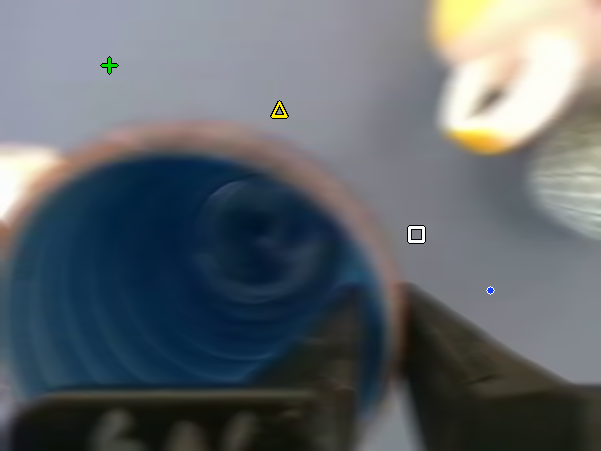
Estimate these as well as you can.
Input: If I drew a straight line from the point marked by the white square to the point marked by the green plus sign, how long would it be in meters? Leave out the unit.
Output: 0.155
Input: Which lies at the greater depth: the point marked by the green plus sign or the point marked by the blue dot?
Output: point marked by the blue dot
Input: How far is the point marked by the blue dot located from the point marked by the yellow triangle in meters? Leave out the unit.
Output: 0.140
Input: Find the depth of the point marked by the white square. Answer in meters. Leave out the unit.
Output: 0.197
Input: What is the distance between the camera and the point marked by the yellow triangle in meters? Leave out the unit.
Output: 0.185
